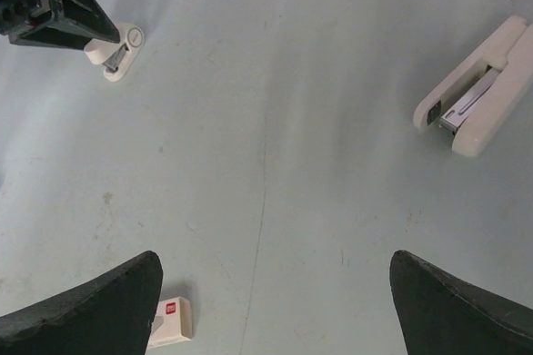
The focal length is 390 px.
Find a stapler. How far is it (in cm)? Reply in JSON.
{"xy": [474, 99], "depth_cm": 26.8}
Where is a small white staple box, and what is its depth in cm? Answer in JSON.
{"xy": [171, 327], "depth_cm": 29.1}
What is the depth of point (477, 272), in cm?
24.9
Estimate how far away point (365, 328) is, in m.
0.26
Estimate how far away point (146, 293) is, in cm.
13.5
